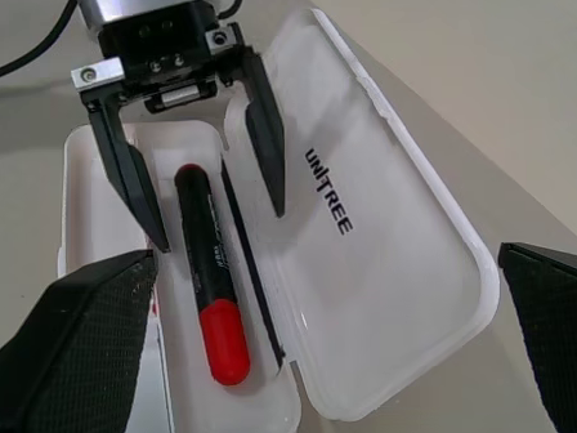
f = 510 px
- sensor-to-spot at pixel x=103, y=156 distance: 22 centimeters
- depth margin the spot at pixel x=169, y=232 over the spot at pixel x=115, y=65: 6 centimeters
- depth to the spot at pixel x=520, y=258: 10 centimeters
